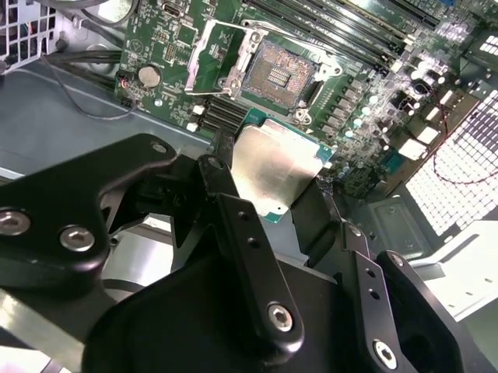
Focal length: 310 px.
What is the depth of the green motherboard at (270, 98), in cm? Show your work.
True span ~ 33.2 cm
Edges: (120, 98), (464, 98)
Span in the image = 464 - 120 = 344 px
Depth = focal length * true span / span in the image = 310 * 33.2 / 344 = 29.9 cm
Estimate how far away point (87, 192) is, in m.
0.075
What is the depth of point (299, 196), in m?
0.153
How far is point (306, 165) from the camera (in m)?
0.147
